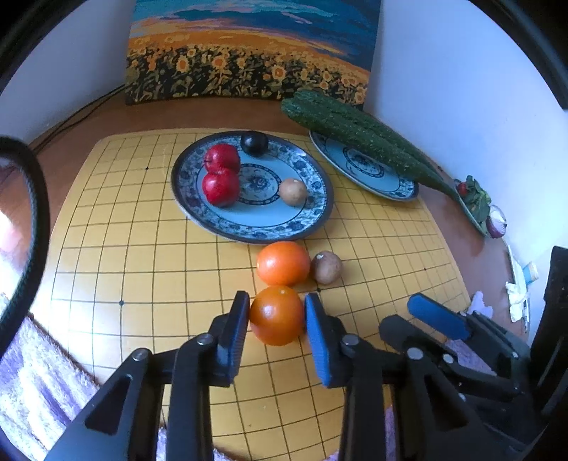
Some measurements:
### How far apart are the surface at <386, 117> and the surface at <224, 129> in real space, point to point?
~44.5 cm

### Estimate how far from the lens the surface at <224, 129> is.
~24.4 cm

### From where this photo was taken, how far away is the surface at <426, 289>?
~18.3 cm

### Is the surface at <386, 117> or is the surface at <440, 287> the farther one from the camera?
The surface at <386, 117>

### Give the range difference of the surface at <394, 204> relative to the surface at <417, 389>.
~20.0 cm

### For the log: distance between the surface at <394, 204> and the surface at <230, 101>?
~30.6 cm

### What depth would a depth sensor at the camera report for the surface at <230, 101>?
~30.9 cm

